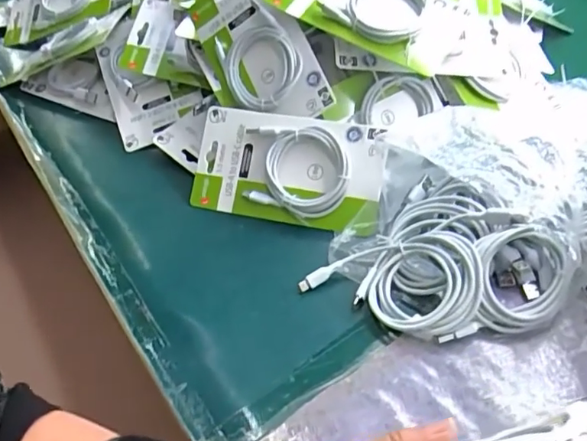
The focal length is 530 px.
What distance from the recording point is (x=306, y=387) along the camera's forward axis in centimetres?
37.9

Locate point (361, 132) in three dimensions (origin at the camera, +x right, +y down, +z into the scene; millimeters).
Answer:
(62, -81, 487)

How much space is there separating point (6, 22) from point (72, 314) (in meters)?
1.13

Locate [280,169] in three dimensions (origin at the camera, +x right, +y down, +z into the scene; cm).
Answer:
(-1.3, -4.8, 49.6)

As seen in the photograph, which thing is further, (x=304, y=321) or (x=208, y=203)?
(x=208, y=203)

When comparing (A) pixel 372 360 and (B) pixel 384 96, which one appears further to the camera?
(B) pixel 384 96

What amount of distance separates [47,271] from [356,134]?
1490mm

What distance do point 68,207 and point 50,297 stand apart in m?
1.33

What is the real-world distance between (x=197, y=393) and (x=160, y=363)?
0.133ft

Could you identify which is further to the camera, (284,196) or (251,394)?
(284,196)

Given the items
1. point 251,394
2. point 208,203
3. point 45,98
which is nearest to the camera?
point 251,394

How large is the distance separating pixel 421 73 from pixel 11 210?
4.974 feet

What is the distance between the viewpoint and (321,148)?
1.607 ft

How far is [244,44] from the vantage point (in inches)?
20.54

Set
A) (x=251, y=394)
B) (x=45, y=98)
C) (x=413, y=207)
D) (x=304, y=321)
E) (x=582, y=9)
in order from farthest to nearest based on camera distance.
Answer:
(x=582, y=9)
(x=45, y=98)
(x=413, y=207)
(x=304, y=321)
(x=251, y=394)

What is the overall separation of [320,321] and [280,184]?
0.14 metres

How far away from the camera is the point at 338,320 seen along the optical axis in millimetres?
418

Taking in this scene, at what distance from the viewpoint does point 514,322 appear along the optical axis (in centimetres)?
39.6

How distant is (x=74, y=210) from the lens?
1.696 feet

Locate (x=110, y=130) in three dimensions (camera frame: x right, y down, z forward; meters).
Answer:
(-0.214, -0.105, 0.619)

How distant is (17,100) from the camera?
2.194 ft

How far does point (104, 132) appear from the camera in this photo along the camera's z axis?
2.035 ft

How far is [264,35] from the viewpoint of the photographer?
1.668 feet
